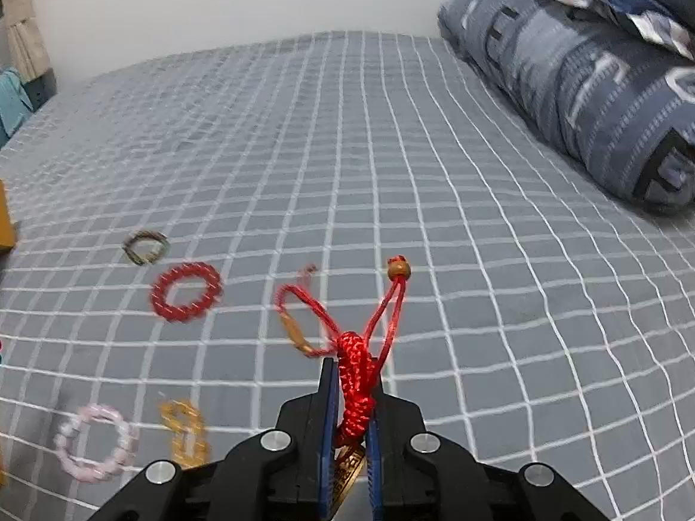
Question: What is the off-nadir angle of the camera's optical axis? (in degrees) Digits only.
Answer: 48

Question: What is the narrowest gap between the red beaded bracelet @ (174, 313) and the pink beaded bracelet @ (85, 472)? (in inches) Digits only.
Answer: 3.8

